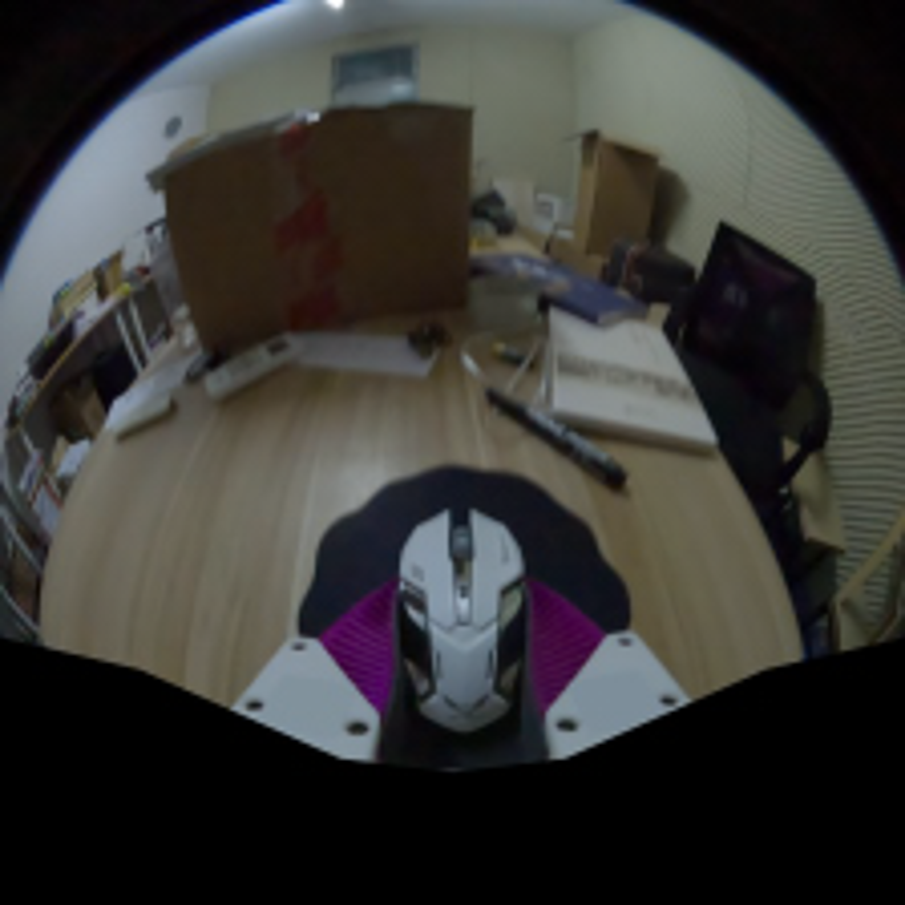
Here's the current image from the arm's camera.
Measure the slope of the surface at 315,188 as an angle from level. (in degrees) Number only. 89
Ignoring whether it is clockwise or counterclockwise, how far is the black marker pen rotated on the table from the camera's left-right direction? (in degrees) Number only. 49
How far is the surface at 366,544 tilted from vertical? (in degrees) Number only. 89
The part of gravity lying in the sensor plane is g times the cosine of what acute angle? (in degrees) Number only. 46
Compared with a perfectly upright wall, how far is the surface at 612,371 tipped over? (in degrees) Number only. 89
